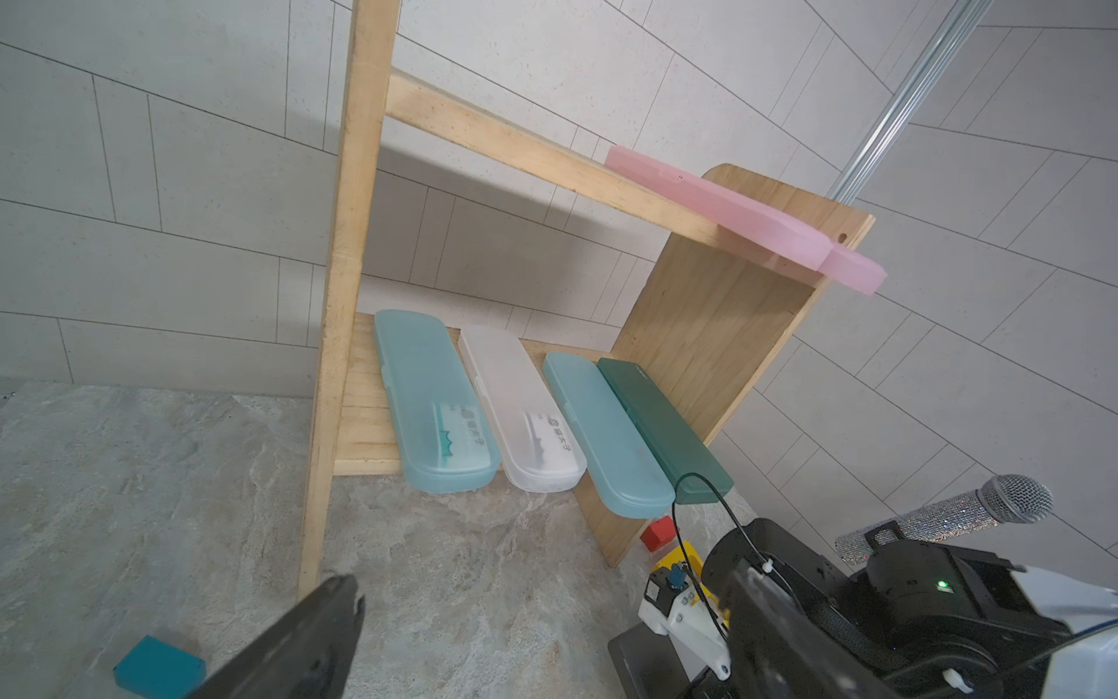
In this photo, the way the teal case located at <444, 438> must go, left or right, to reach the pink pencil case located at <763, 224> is right.
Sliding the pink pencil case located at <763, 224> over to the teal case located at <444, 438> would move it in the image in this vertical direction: down.
